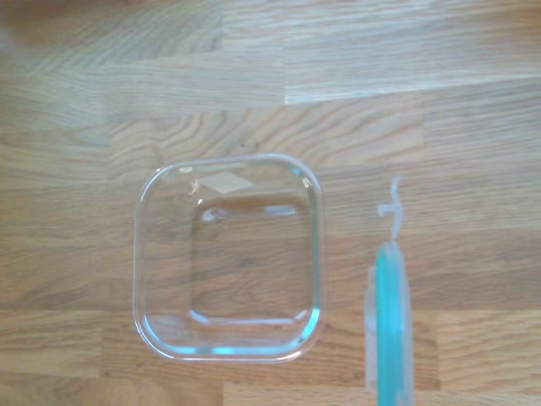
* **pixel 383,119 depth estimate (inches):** 15
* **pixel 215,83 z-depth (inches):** 16
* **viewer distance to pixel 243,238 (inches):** 15
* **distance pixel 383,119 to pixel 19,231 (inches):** 12
